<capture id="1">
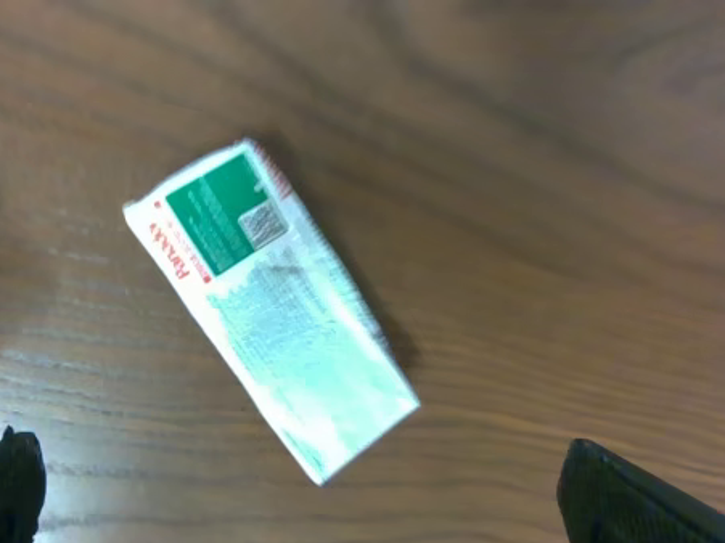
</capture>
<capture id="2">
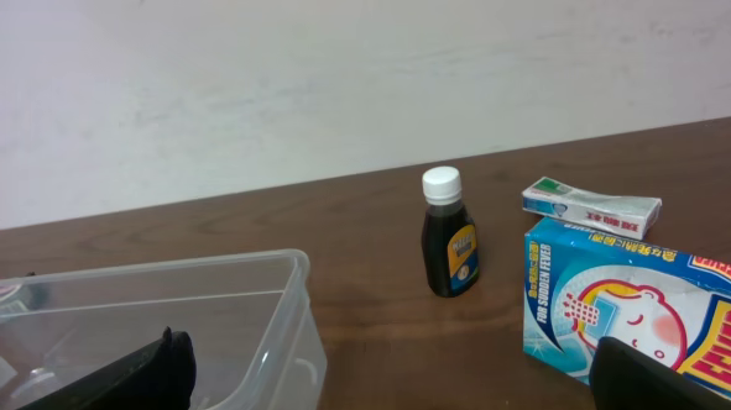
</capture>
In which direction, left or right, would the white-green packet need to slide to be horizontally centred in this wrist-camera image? left
